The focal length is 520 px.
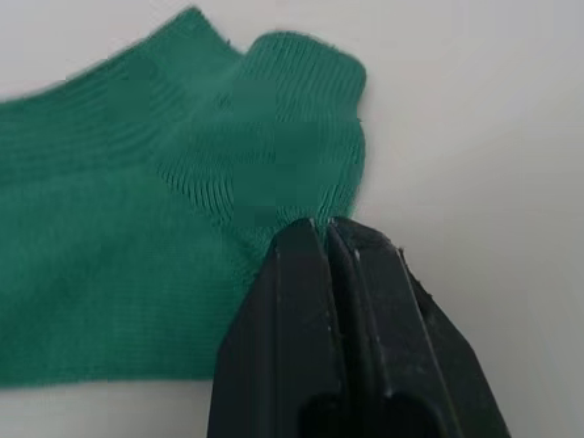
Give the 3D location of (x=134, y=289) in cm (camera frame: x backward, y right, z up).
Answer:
(-8.7, -2.7, -1.2)

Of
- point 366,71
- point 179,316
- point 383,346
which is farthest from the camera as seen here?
point 366,71

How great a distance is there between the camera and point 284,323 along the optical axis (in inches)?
2.52

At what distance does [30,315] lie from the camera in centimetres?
8.2

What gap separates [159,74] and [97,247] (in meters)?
0.05

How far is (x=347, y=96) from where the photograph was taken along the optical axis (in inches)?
4.75

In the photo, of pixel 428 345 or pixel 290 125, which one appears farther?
pixel 290 125

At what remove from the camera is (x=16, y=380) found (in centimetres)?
7.8

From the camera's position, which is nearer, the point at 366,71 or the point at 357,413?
the point at 357,413

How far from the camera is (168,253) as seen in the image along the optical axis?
0.303ft

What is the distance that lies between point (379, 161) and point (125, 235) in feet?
0.21

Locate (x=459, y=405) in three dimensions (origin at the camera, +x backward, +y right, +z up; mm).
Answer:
(-60, 19, -21)

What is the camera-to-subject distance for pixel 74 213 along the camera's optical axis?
0.301ft

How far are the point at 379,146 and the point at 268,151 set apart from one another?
1.33 inches

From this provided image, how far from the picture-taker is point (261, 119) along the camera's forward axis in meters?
0.11

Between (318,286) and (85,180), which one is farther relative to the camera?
(85,180)

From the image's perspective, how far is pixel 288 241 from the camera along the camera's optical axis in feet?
0.26

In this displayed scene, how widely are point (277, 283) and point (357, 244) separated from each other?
0.01m

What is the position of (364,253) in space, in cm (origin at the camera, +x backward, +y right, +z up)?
(-7.5, 1.0, -0.5)

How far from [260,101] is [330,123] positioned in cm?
1.6

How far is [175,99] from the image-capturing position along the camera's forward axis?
0.373ft

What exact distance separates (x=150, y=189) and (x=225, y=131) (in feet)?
0.06

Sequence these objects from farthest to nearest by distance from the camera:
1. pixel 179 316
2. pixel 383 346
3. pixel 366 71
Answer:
pixel 366 71
pixel 179 316
pixel 383 346
